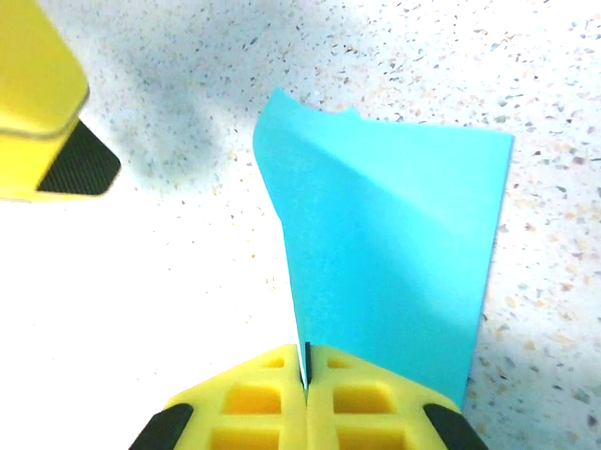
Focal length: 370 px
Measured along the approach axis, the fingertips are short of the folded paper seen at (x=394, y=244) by 4.5 cm.
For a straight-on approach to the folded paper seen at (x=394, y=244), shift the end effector 3.1 cm right and 1.1 cm up.
